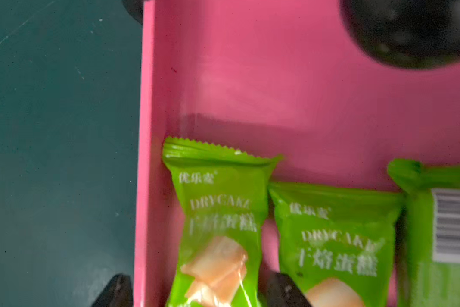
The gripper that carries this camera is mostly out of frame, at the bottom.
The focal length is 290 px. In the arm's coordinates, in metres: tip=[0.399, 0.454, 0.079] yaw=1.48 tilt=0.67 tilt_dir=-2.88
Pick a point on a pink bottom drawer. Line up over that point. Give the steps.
Pink bottom drawer: pixel (263, 79)
Where the gripper would land: (210, 269)
Gap right in the image ≈ 0.024 m
Gap up in the image ≈ 0.082 m
Image right, in the arm's axes = (cos(yaw), sin(yaw)) = (cos(1.48), sin(1.48)) = (0.091, 0.996)
Image up, in the arm's axes = (-sin(yaw), cos(yaw)) = (-0.996, 0.091)
Move = gap right × image right + gap up × image up = 0.024 × (0.091, 0.996) + 0.082 × (-0.996, 0.091) = (-0.079, 0.031) m
New position = tip + move = (0.399, 0.454) + (-0.079, 0.031) = (0.320, 0.485) m
Length of the move = √((-0.079)² + 0.031²) = 0.085 m
Lined up to begin with (within 0.02 m)? 0.085 ≥ 0.02, so no
